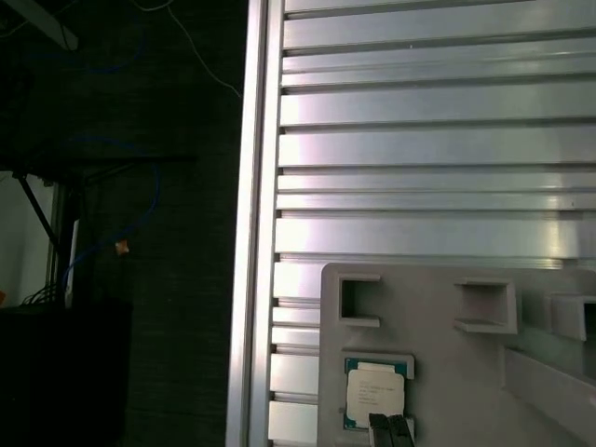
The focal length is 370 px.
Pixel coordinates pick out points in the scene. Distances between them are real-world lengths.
The direct distance between the spot at (92, 212) and the spot at (338, 370) works out to 124.1 centimeters.
The real-world distance between the spot at (311, 152) and the spot at (556, 61) is approximately 22.9 centimeters.
From the viewpoint of this photo, the spot at (92, 212) is 127.9 centimeters away.
